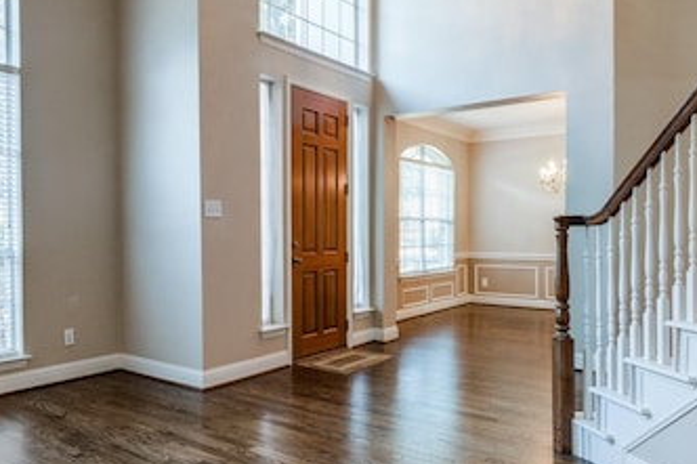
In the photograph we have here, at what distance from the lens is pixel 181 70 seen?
4121 millimetres

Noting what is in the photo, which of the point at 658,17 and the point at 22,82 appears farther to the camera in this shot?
the point at 658,17

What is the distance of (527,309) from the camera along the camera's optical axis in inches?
352

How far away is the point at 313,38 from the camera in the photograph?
5.56m

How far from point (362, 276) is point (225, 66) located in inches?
106

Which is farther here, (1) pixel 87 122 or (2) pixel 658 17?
(2) pixel 658 17

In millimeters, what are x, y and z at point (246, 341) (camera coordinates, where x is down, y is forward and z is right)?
(862, 4476, -831)

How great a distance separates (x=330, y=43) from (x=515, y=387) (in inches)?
140

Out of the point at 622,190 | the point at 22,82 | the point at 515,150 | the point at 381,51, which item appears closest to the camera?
the point at 622,190

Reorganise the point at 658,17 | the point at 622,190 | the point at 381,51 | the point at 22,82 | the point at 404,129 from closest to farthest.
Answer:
the point at 622,190, the point at 22,82, the point at 658,17, the point at 381,51, the point at 404,129

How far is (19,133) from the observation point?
3805mm

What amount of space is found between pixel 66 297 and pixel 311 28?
3.34 meters

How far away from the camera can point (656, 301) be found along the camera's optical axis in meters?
2.83

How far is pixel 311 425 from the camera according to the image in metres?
3.44

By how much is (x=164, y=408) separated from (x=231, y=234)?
1392mm

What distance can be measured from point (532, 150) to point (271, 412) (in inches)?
267

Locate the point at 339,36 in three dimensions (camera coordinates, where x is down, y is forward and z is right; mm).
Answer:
(-1978, 5906, -143)

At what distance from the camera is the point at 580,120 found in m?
5.13

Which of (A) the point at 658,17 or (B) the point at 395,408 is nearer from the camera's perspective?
(B) the point at 395,408

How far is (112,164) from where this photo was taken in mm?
4467

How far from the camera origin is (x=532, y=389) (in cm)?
439

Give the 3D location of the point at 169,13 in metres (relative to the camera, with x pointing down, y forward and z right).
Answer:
(-1.65, 4.18, -1.37)

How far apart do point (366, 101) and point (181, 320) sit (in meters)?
3.08
